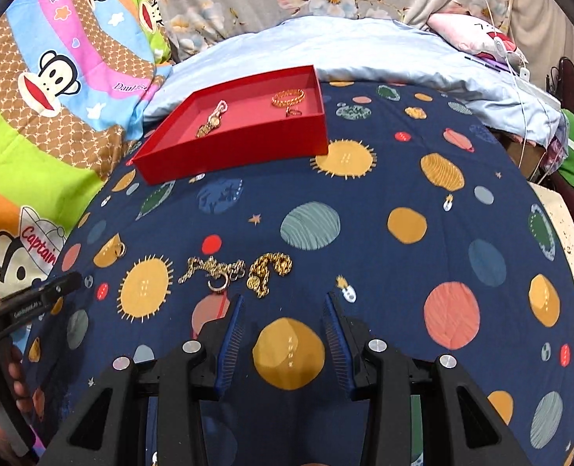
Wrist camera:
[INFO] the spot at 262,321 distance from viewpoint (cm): 15.8
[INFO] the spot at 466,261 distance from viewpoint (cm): 15.0
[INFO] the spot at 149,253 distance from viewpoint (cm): 21.8
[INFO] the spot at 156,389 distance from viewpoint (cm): 6.0
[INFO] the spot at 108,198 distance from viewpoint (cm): 30.8
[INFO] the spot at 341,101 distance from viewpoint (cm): 34.2
